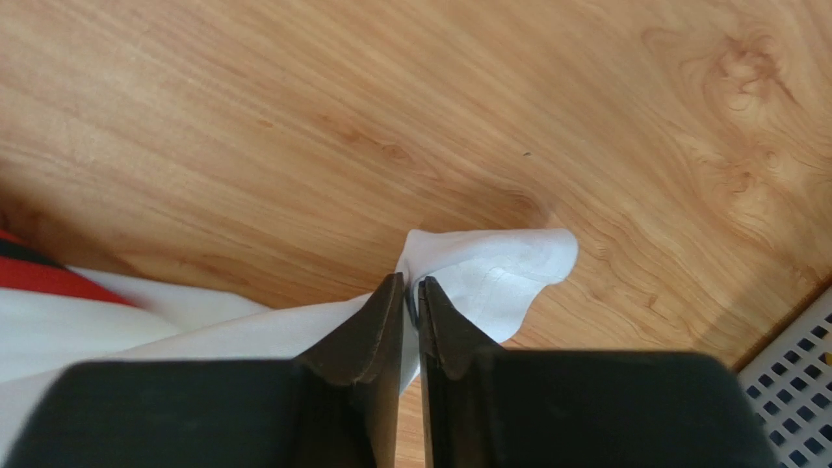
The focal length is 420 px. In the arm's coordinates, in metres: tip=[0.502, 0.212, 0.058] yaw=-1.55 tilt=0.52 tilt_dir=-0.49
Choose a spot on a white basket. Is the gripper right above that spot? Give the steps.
White basket: at (781, 361)
Where the gripper would land: (388, 240)
Gap right in the image ≈ 0.242 m
Gap up in the image ≈ -0.106 m
Image right, in the arm's axes = (cos(yaw), sin(yaw)) = (cos(-1.55), sin(-1.55)) = (0.021, -1.000)
Image up, in the arm's axes = (-sin(yaw), cos(yaw)) = (1.000, 0.021)
Move = gap right · image right + gap up · image up = 0.242 · (0.021, -1.000) + (-0.106) · (1.000, 0.021) = (-0.101, -0.244) m
Target = tip + move = (0.502, 0.212) + (-0.101, -0.244) = (0.401, -0.032) m
Distance to move = √((-0.101)² + (-0.244)²) = 0.264 m
Lined up (within 0.02 m)? 0.264 ≥ 0.02, so no
